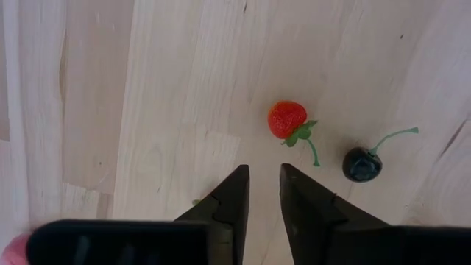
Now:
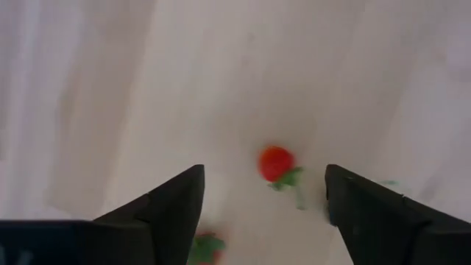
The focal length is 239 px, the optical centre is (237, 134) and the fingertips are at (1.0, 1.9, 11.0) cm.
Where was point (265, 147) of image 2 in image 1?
[274, 101]
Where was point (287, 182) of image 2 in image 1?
[299, 137]
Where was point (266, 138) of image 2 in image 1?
[275, 90]
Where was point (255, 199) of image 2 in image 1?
[267, 157]
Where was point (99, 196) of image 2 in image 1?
[109, 168]
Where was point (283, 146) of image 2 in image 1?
[293, 99]
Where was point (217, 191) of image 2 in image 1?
[226, 152]
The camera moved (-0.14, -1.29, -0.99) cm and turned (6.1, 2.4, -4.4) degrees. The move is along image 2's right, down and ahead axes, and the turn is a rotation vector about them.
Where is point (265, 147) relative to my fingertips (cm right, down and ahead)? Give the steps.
Same point in image 1: (274, 101)
Lens distortion: small
Corrected for the turn = (274, 101) rotated by (-6.1, -2.4, 4.4) degrees = (265, 129)
Shift in y = 129 - 147 = -18 px
Pixels from centre = 129 - 134 = -5 px
Depth = (focal length · move down - pixels from centre · move ahead) / shift = (239 · (-1.29) - (-5) · (-0.99)) / (-18) = (-308.31 - 4.95) / (-18) = -313.26 / (-18) = 17.4 cm
Right of the camera = (x - centre x) · depth / focal length = (265 - 237) · 17.4 / 239 = 2.0 cm
Down from the camera = (y - centre y) · depth / focal length = (147 - 134) · 17.4 / 239 = 0.9 cm
Offset = (right, down, depth) - fingertips = (2.0, 0.9, 17.4) - (1.0, 1.9, 11.0) = (1.0, -1.0, 6.4) cm
Between the fingers? no
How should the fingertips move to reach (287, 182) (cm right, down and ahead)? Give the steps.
Same point in image 1: (299, 137)
Lens distortion: small
Corrected for the turn = (299, 137) rotated by (-6.1, -2.4, 4.4) degrees = (287, 167)
Shift in y = 167 - 182 = -15 px
Pixels from centre = 167 - 134 = 33 px
Depth = (focal length · move down - pixels from centre · move ahead) / shift = (239 · (-1.29) - 33 · (-0.99)) / (-15) = (-308.31 - (-32.67)) / (-15) = -275.64 / (-15) = 18.4 cm
Right of the camera = (x - centre x) · depth / focal length = (287 - 237) · 18.4 / 239 = 3.8 cm
Down from the camera = (y - centre y) · depth / focal length = (182 - 134) · 18.4 / 239 = 3.7 cm
Offset = (right, down, depth) - fingertips = (3.8, 3.7, 18.4) - (1.0, 1.9, 11.0) = (2.8, 1.8, 7.4) cm
Between the fingers? no
